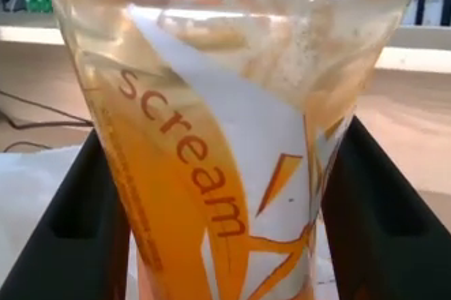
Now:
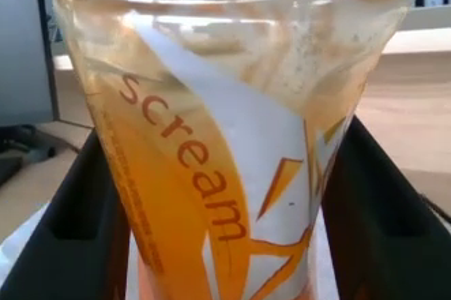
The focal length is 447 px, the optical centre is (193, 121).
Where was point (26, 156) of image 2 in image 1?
out of view
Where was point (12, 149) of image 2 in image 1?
out of view
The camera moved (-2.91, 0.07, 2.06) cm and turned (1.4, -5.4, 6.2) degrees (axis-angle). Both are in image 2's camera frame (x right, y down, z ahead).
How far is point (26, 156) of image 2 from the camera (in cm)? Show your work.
Match in image 1: out of view, so can't triangulate
Depth ~ 68.9 cm
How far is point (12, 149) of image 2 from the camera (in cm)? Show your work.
Match in image 1: out of view, so can't triangulate
Depth ~ 73.5 cm
